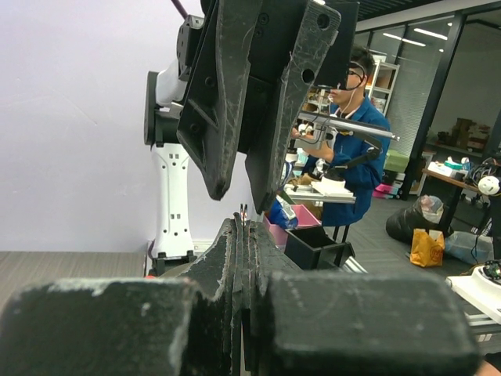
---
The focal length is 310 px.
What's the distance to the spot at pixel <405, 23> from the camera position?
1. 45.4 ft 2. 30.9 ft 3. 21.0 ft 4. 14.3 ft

4.

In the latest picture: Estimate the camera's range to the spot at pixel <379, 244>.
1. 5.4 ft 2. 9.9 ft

2.

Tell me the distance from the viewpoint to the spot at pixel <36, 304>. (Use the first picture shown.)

0.1 ft

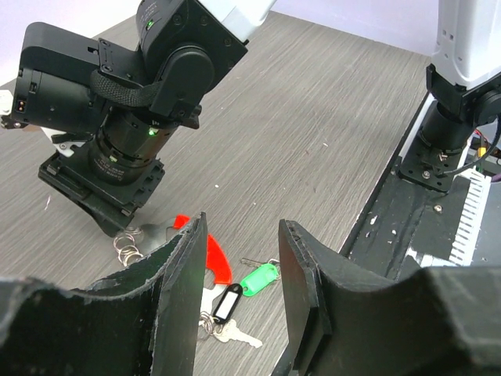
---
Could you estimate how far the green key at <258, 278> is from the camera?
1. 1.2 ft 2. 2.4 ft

1.

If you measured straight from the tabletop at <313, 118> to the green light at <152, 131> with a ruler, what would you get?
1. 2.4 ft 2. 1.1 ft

2.

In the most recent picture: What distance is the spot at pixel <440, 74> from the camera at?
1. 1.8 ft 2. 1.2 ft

2.

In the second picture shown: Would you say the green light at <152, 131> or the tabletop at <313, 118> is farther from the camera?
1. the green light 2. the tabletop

2.

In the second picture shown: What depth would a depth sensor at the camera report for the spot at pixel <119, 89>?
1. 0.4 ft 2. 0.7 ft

2.

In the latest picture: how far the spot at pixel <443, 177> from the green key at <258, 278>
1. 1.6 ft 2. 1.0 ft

2.

